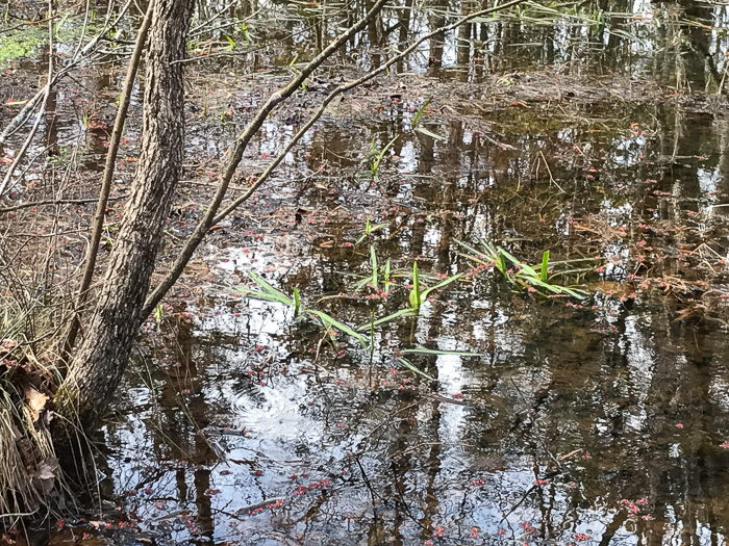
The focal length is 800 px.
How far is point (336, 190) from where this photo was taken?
6.79 meters

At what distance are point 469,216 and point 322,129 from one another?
7.19 ft

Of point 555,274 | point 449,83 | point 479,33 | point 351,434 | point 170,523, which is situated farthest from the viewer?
point 479,33

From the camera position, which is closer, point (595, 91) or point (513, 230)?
point (513, 230)

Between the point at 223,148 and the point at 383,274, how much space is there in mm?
2513

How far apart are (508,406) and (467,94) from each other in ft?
17.7

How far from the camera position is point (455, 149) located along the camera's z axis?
25.2ft

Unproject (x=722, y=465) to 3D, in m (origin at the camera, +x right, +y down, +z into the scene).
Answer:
(1.79, 0.96, 4.01)

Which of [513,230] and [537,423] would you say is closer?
[537,423]

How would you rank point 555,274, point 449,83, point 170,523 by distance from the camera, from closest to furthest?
1. point 170,523
2. point 555,274
3. point 449,83

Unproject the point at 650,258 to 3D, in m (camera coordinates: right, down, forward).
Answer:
(2.13, -0.11, 5.97)

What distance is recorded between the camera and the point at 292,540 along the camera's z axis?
3.36 metres

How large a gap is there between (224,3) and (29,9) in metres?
2.57

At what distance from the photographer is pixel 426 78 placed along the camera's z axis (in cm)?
934

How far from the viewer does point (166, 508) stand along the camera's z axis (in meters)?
3.50

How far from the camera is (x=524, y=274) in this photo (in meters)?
5.59

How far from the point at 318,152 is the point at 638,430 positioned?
4231 millimetres

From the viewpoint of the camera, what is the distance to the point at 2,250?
3385mm

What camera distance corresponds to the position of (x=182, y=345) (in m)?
4.68

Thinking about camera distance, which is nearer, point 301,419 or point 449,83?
point 301,419

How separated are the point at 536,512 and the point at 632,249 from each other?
305 cm

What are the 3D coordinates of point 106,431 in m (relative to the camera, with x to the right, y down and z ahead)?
(-1.26, 0.77, 3.93)

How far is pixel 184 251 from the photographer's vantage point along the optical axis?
11.1 feet
